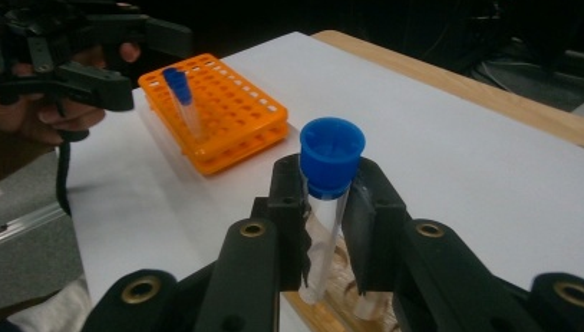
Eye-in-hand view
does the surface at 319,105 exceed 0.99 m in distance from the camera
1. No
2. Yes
1.
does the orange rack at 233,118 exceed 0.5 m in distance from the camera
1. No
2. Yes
1.
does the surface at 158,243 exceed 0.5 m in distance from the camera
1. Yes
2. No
2.
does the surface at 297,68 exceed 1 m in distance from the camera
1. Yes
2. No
2.
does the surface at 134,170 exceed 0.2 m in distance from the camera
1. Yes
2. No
1.
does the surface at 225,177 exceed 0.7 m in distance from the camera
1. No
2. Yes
1.
